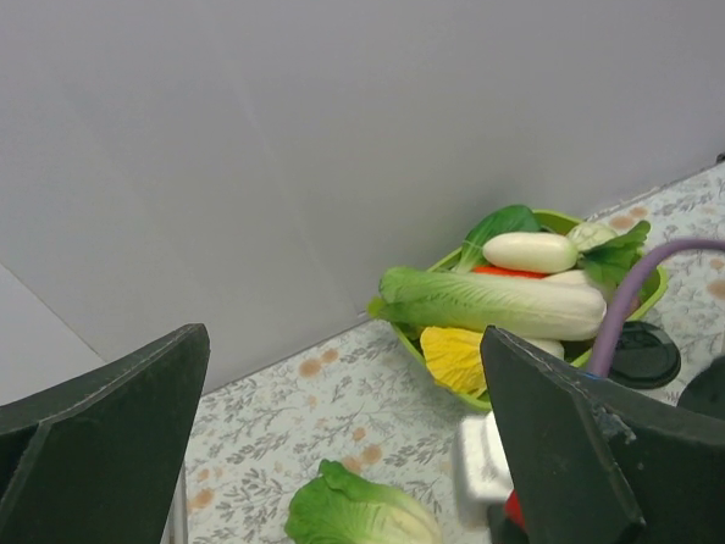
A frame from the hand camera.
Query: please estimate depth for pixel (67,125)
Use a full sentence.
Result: The range from the camera to pixel (67,125) is 54.9 centimetres.
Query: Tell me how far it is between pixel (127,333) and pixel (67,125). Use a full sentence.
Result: Pixel (127,333) and pixel (67,125) sit about 32.9 centimetres from each other.
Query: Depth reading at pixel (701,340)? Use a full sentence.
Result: Pixel (701,340) sits 66.8 centimetres from the camera.
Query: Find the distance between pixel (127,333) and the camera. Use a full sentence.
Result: The depth at pixel (127,333) is 73.7 centimetres.
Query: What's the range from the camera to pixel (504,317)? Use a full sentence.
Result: The z-distance from the camera to pixel (504,317) is 62.9 centimetres.
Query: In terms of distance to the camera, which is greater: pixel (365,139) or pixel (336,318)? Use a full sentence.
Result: When pixel (365,139) and pixel (336,318) are compared by camera distance, the farther is pixel (336,318).
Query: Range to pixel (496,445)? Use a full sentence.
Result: Pixel (496,445) is at a depth of 19.9 centimetres.
